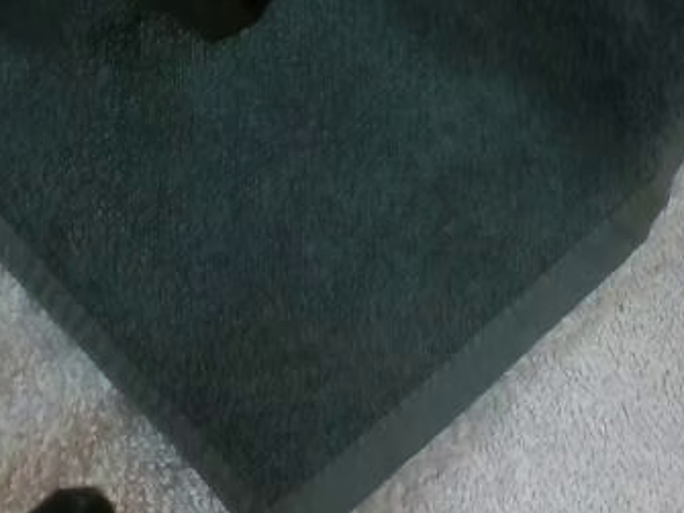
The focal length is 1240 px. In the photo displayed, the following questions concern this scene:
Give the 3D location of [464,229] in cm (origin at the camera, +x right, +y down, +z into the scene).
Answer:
(3.4, -0.7, 34.5)

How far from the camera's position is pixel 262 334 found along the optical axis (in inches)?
13.32

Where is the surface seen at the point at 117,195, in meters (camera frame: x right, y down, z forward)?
(-0.060, -0.016, 0.335)

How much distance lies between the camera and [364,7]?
0.343 metres

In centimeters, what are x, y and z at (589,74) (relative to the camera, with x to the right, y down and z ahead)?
(7.0, -5.2, 34.9)

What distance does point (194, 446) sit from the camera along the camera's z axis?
0.336 m

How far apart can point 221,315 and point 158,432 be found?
0.114 feet

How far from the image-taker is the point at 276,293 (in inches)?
13.34

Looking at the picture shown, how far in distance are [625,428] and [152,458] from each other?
0.131 m

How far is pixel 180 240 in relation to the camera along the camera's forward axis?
0.337 meters

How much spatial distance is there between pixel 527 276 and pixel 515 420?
40mm

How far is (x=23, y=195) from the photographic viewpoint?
33.2 centimetres

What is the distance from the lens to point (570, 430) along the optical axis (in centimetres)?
34.9

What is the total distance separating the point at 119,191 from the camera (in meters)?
0.335

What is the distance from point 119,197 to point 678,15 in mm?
166

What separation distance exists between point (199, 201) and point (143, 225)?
0.62 inches

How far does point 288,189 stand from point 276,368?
0.160 ft

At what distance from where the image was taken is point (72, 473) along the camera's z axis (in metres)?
0.333
